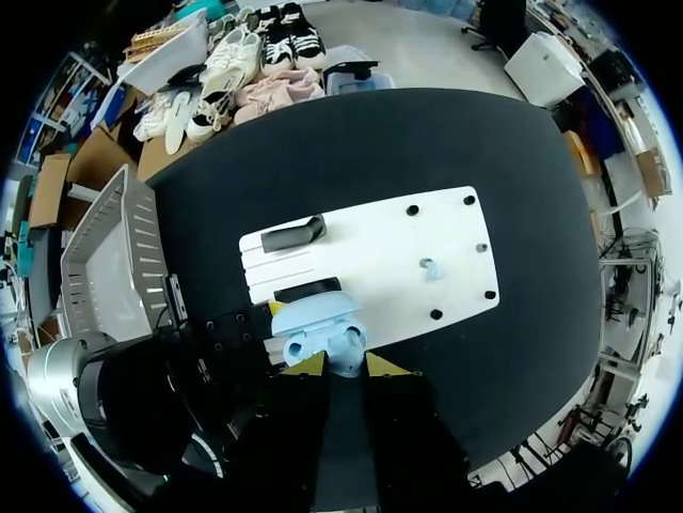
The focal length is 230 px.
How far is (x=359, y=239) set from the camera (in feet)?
0.792

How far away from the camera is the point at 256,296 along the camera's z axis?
0.240 meters

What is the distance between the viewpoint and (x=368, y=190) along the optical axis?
0.250 meters

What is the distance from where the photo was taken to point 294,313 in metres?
0.107

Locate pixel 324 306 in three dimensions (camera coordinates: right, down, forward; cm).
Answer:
(-1.0, 1.8, 10.8)

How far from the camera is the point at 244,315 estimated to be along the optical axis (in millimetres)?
120

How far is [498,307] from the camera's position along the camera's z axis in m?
0.253

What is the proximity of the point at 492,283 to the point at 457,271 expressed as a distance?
0.191 ft

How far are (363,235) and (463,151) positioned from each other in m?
0.194

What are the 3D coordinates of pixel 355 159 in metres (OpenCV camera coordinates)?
(0.012, -0.131, 0.250)

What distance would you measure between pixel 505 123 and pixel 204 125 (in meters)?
0.706

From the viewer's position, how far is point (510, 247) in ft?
0.830

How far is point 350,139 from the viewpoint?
9.86 inches

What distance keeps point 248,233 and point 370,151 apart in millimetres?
180
